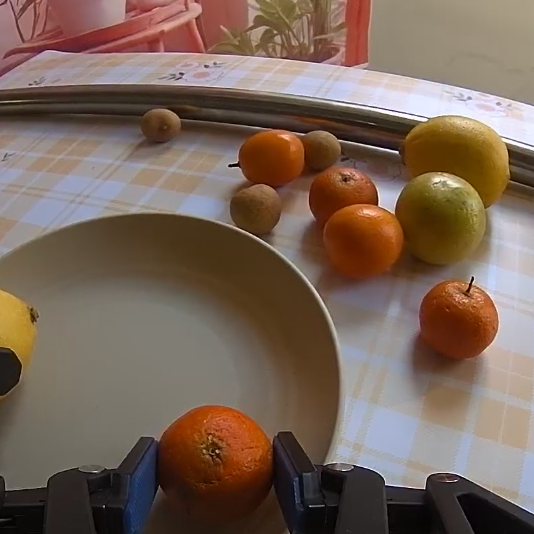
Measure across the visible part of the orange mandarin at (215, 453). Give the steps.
Real size ≈ 3.2 cm
Endpoints: (215, 405), (215, 519)
Size in the image = 519 − 405 = 114 px
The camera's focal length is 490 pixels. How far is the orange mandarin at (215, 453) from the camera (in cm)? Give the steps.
Distance = focal length × real size ÷ size in the image = 490 × 3.2 ÷ 114 = 13.8 cm
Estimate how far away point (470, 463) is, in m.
0.17
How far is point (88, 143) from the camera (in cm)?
36.3
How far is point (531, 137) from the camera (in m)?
0.31
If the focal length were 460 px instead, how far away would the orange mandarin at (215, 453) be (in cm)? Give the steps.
Distance = focal length × real size ÷ size in the image = 460 × 3.2 ÷ 114 = 12.9 cm
